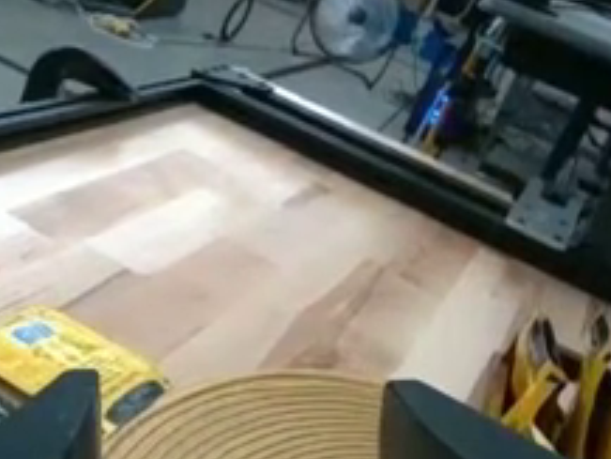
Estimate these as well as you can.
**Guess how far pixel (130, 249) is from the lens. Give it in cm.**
about 38.7 centimetres

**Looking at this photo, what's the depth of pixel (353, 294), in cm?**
about 41.4 centimetres

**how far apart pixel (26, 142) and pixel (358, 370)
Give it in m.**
about 0.199 metres

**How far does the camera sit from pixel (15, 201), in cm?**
about 38.6 centimetres

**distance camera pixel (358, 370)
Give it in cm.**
about 36.5 centimetres

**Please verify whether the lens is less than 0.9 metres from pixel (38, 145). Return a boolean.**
true

